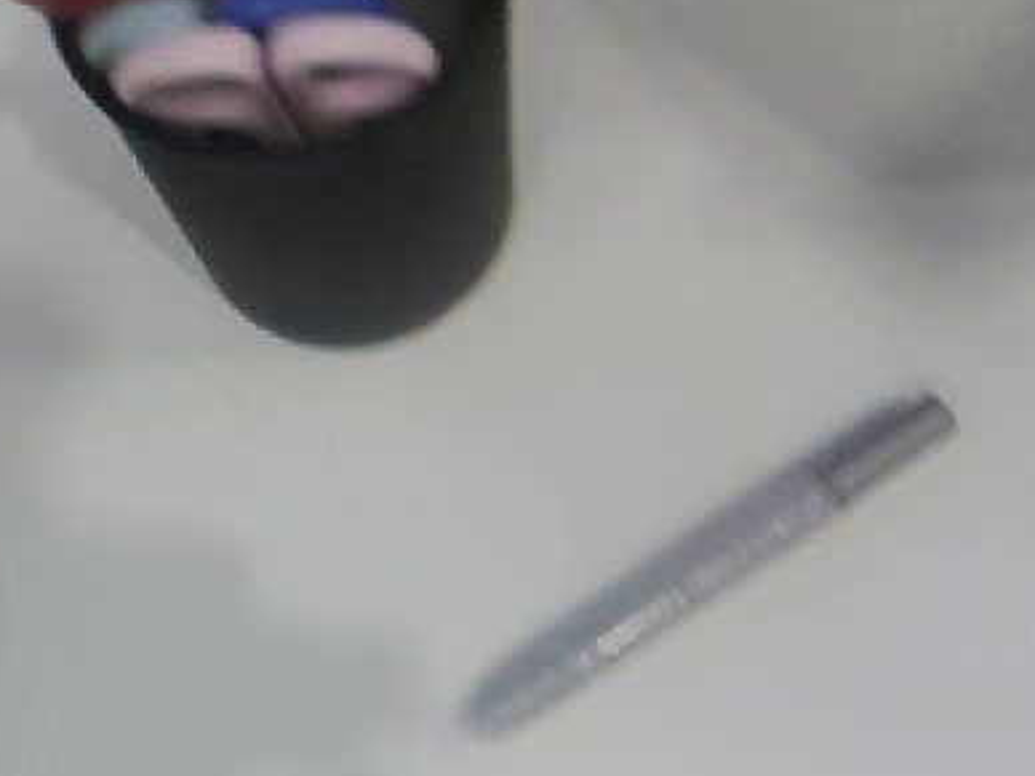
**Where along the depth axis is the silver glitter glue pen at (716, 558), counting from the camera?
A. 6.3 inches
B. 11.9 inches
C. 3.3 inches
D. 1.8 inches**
B

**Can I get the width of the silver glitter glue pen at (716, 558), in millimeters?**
17 millimeters.

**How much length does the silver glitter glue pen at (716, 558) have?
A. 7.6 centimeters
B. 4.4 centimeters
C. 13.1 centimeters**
C

